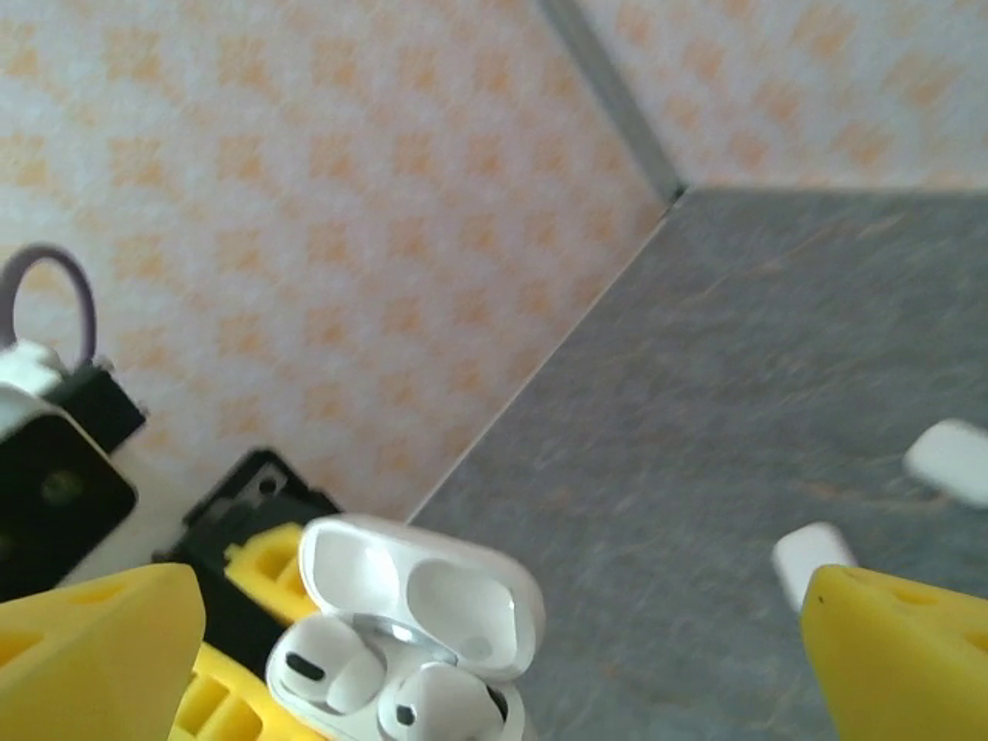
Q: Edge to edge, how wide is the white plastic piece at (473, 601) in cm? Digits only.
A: 1.9
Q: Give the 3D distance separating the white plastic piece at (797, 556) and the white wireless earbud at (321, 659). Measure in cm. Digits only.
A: 37.9
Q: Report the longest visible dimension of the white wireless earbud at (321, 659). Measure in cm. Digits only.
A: 2.1
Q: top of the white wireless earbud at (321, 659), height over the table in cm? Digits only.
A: 35.7
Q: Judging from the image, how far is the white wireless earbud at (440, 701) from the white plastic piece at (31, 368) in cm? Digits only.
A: 14.4
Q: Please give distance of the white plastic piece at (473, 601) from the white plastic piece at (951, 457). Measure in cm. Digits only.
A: 39.9
